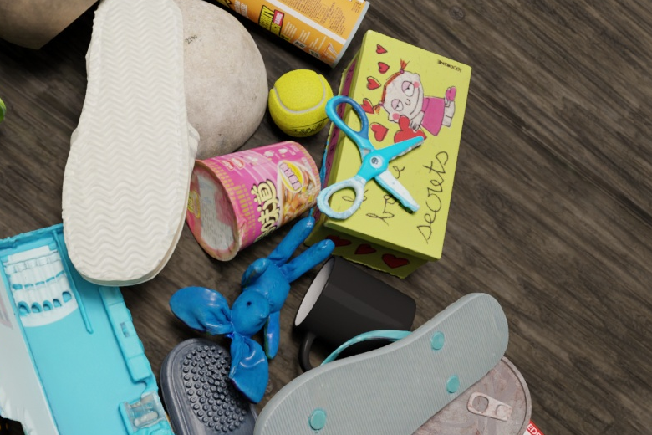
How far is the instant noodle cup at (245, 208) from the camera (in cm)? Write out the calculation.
Opposite edges: (189, 229), (308, 152)
Real size ≈ 13.3 cm
Size in the image = √((308 - 189)² + (229 - 152)²) = 142 px
Focal length ≈ 770 px
Distance = focal length × real size / size in the image = 770 × 13.3 / 142 = 72.1 cm
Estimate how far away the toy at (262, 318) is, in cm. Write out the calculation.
Opposite edges: (187, 325), (314, 219)
Real size ≈ 14.8 cm
Size in the image = √((314 - 187)² + (325 - 219)²) = 165 px
Distance = focal length × real size / size in the image = 770 × 14.8 / 165 = 69.1 cm
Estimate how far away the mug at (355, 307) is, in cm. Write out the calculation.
Opposite edges: (298, 353), (416, 306)
Real size ≈ 11.8 cm
Size in the image = √((416 - 298)² + (353 - 306)²) = 127 px
Distance = focal length × real size / size in the image = 770 × 11.8 / 127 = 71.5 cm
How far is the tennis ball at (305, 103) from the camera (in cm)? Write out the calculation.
Opposite edges: (301, 69), (301, 137)
Real size ≈ 6.9 cm
Size in the image = 137 - 69 = 68 px
Distance = focal length × real size / size in the image = 770 × 6.9 / 68 = 78.1 cm
